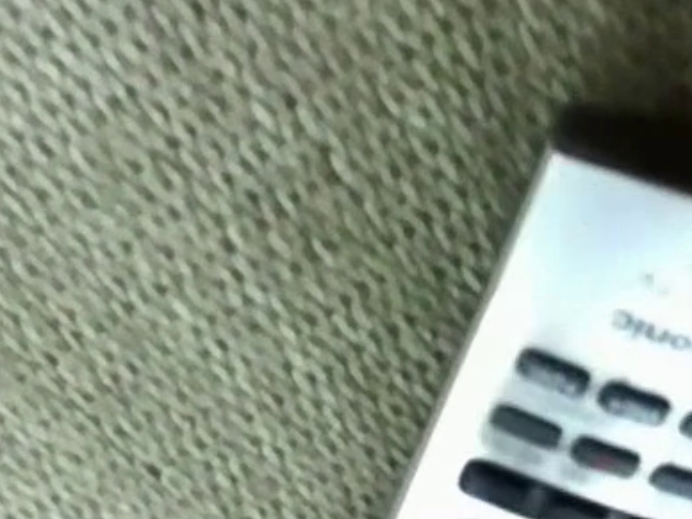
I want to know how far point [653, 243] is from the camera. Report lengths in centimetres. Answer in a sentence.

I'd say 14.4 centimetres.

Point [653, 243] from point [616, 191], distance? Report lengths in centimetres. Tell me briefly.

Approximately 0.8 centimetres.

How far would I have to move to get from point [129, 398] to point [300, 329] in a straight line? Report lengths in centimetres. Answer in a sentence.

They're about 2.8 centimetres apart.

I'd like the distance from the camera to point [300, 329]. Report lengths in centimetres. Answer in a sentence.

It's about 18.0 centimetres away.

